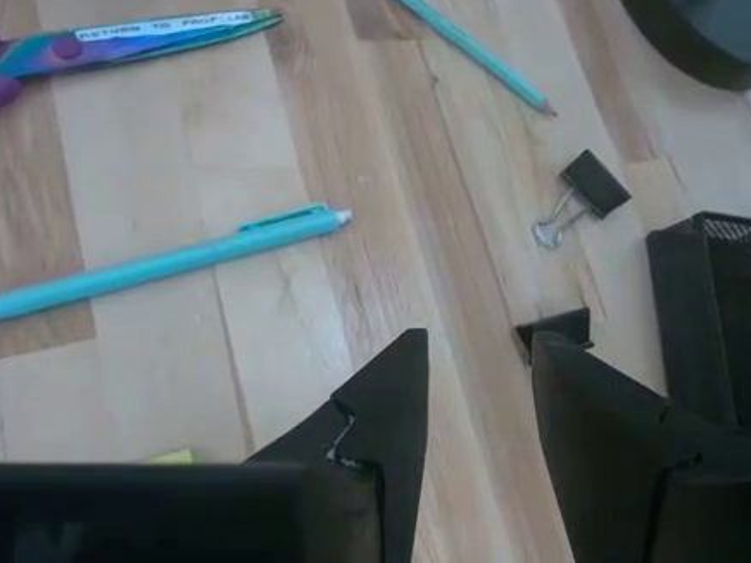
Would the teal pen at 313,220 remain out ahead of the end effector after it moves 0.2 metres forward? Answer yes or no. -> no
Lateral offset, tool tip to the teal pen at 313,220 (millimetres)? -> left by 58 millimetres
